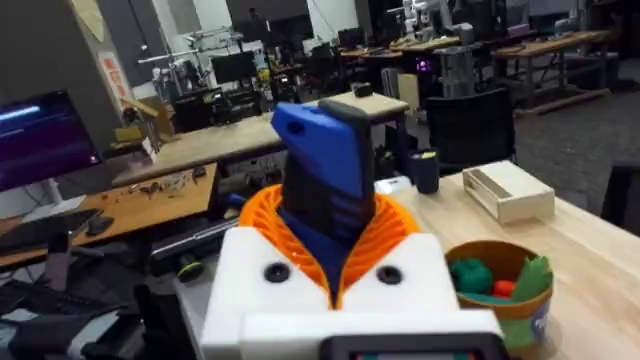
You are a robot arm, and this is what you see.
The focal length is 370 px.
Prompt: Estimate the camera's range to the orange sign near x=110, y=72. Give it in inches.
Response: The orange sign near x=110, y=72 sits about 130.2 inches away.

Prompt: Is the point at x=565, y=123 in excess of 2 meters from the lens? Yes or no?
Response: yes

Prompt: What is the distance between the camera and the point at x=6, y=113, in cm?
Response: The point at x=6, y=113 sits about 163.6 centimeters away.

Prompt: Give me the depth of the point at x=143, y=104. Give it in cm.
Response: Its depth is about 316.1 centimeters.

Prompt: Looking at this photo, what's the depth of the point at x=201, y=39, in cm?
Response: Somewhere near 545.8 centimeters.

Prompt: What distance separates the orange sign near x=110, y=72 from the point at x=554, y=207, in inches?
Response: approx 143.4 inches

